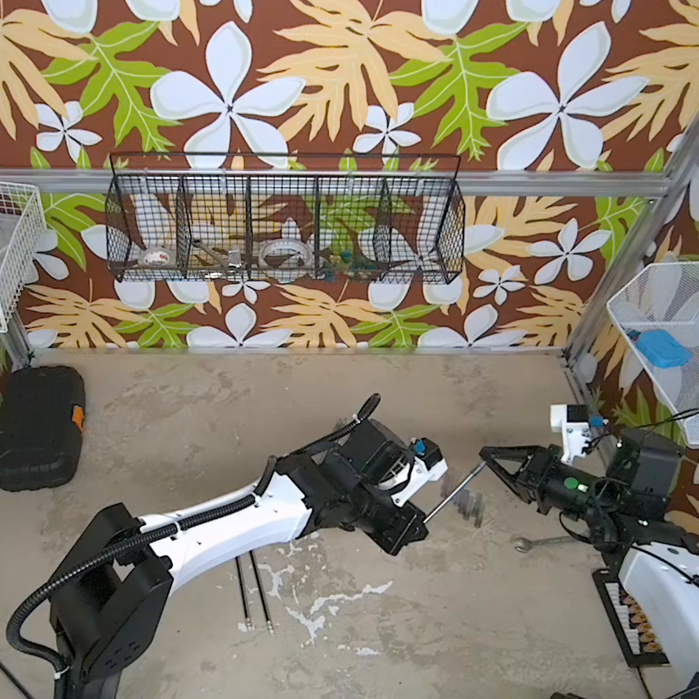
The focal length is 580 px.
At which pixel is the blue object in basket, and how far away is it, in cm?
(665, 351), 86.9 cm
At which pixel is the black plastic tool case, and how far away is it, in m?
(38, 433), 1.016 m
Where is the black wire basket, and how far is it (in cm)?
(370, 219), 99.2 cm
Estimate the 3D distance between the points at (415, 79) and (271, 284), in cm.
43.4
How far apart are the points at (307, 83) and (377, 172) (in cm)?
17.9
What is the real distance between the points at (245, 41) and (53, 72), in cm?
28.2
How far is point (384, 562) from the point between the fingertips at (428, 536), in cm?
15.5
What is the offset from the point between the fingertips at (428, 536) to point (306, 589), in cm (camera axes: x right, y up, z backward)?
-16.2, -10.5, -10.3
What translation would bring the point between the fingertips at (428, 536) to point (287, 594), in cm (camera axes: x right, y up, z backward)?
-19.3, -11.3, -10.1
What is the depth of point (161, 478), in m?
1.035
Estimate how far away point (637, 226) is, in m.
1.017
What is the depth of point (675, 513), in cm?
96.5
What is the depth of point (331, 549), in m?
0.953
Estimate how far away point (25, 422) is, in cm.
105.1
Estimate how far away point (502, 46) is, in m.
0.810
